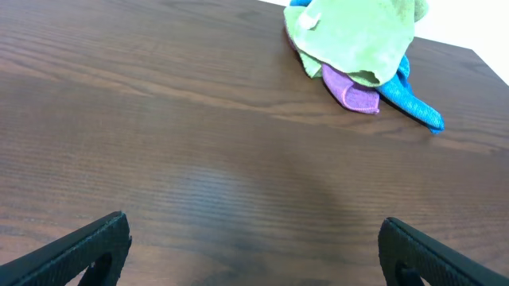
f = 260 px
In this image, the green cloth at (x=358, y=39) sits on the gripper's right.
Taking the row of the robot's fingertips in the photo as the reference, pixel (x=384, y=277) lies below it.
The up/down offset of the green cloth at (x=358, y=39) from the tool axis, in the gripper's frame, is 2.1 inches up.
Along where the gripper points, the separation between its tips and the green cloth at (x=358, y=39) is 12.4 inches.
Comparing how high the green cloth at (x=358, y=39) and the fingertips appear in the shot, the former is higher.
